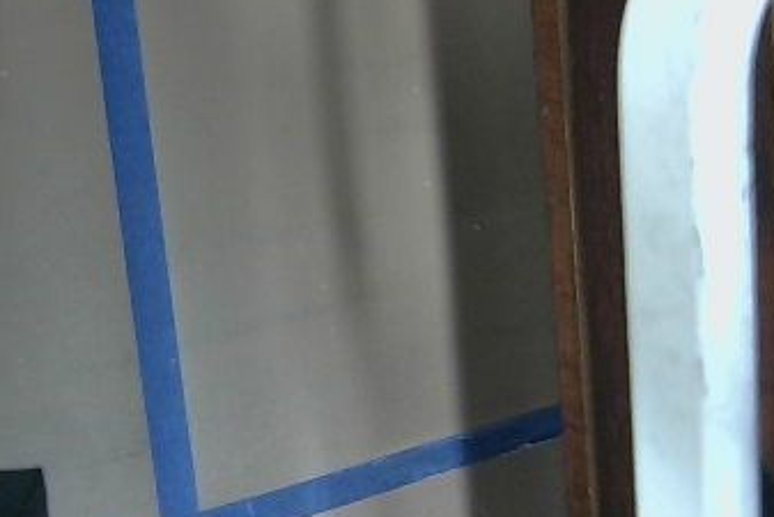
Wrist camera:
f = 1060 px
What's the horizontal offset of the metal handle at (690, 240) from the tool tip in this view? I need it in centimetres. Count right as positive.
3.6

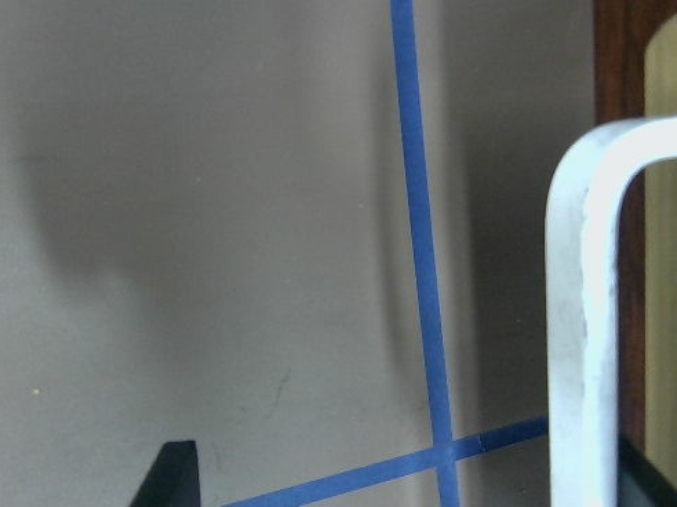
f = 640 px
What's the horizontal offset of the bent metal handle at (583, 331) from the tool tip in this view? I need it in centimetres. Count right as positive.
3.7

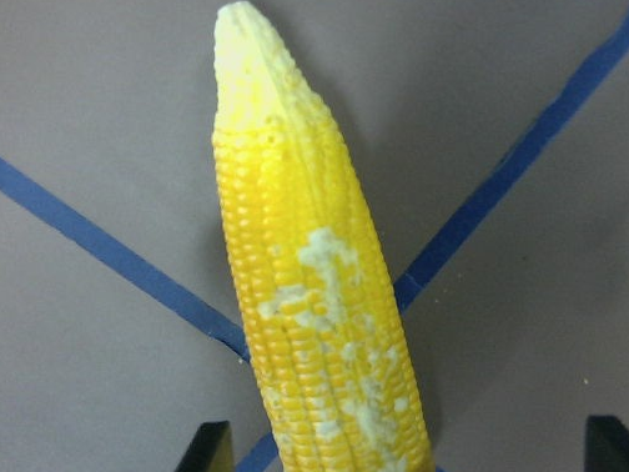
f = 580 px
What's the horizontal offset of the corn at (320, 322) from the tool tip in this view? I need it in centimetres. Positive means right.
-2.3

